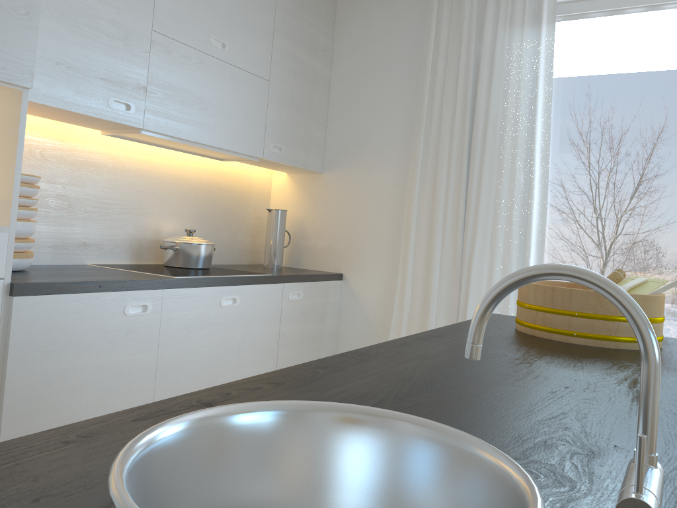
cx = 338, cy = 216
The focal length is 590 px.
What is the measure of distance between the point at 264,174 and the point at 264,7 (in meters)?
1.08

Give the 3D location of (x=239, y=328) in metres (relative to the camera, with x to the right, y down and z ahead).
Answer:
(-0.46, 0.52, 2.71)

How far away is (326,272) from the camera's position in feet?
11.5

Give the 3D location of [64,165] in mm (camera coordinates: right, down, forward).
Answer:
(-1196, -224, 2553)

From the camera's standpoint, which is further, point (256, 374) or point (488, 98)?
point (488, 98)

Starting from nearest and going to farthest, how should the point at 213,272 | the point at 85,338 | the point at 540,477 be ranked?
the point at 540,477
the point at 85,338
the point at 213,272

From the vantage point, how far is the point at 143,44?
7.89 feet

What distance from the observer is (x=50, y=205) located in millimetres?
2507

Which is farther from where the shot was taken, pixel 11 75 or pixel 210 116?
pixel 210 116

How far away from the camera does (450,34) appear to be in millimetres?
3200

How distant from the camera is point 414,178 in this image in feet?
10.6

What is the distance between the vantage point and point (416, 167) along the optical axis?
3224 millimetres

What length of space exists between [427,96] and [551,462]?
2.78 metres

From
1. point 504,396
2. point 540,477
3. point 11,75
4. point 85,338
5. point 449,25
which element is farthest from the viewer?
point 449,25

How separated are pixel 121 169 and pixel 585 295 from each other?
7.15 feet

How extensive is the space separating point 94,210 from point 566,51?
247cm

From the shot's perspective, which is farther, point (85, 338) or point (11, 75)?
point (85, 338)

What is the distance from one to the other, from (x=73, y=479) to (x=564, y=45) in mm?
3103

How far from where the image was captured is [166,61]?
251 cm

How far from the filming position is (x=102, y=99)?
2.25 metres

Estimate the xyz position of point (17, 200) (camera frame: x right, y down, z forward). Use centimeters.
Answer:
(-99, -5, 180)

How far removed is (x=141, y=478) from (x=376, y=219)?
2889mm

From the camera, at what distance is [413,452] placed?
717mm
